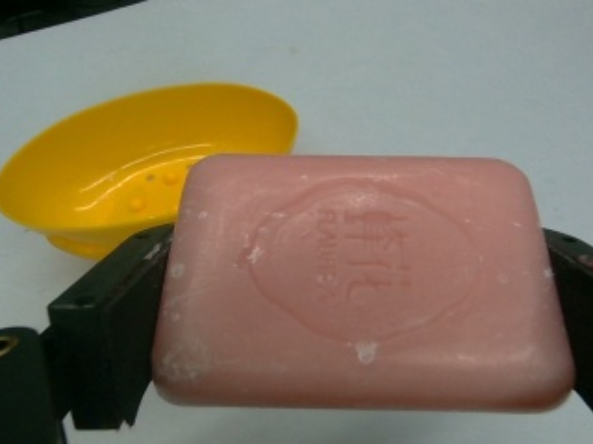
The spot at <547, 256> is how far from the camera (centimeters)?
7.8 cm
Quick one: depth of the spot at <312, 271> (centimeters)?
7.5 cm
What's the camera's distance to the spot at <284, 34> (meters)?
0.309 m
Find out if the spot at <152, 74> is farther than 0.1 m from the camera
Yes
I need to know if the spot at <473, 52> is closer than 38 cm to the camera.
Yes
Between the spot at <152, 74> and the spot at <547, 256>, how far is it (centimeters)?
28.1 cm
